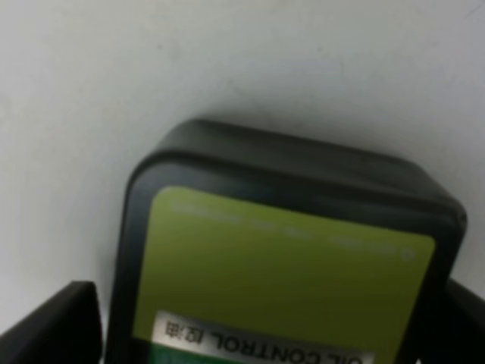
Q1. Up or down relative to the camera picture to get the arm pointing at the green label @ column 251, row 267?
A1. Up.

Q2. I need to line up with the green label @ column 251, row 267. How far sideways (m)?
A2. Left: 0.002 m.

